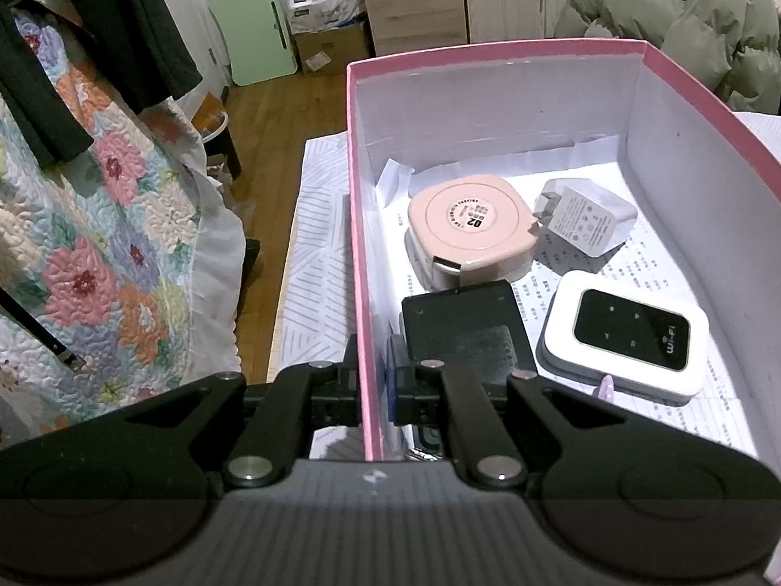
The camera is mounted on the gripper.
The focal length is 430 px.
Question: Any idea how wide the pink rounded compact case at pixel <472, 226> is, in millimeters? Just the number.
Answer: 73

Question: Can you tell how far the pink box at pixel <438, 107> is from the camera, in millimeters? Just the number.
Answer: 253

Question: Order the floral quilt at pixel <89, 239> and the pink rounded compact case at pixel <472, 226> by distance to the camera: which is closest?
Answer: pink rounded compact case

